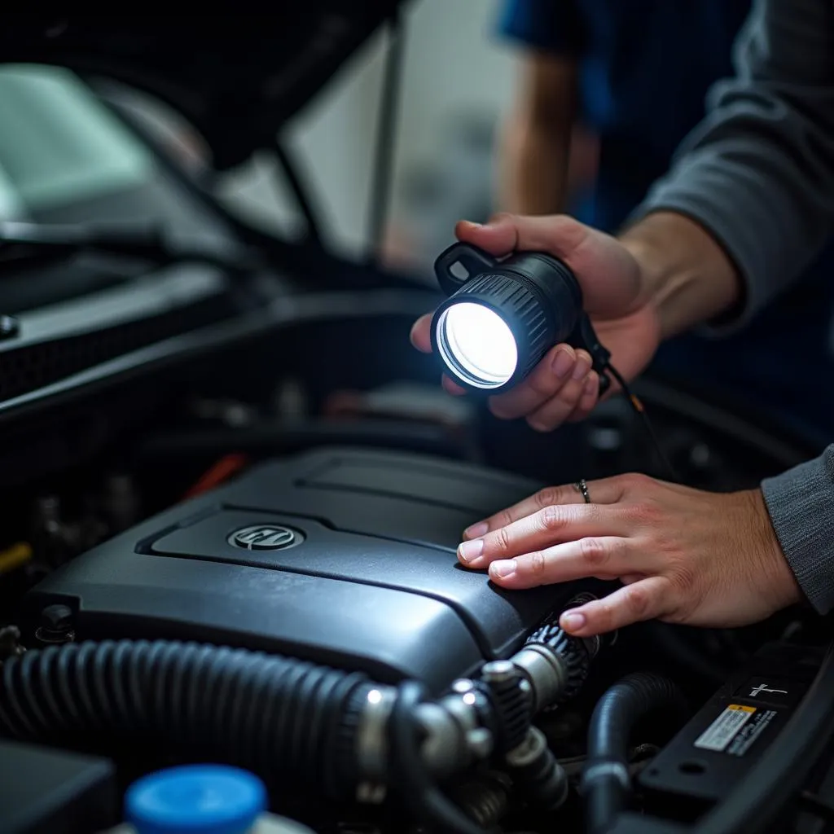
Question: Can you tell how far the illuminated flashlight lens is from the camera? No need to be exact. Reply in plain English.
Answer: 1237 millimetres or so.

Question: Judging by the image, how wide do you think the illuminated flashlight lens is? No need to be exact. Reply in plain English.
Answer: Roughly 69 millimetres.

